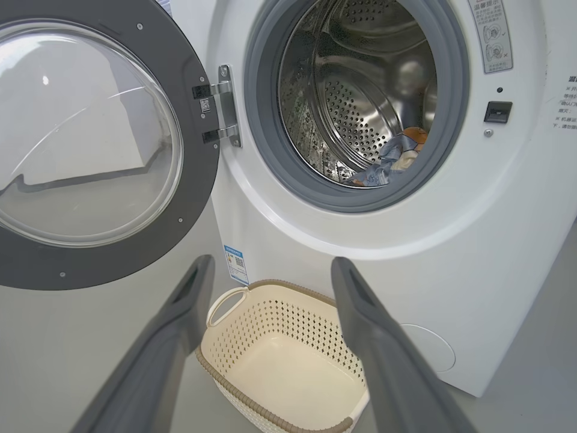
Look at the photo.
sensor-to-surface at 544,304 distance (centimetres)	67
depth reading for the surface at 294,283 (centimetres)	62
the surface at 542,402 → the surface at 71,249 length (centimetres)	78
the surface at 71,249 distance to camera (centimetres)	40
camera-to-surface at 65,271 distance (centimetres)	41
which nearer the surface at 542,402 vs the surface at 430,235	surface at 430,235
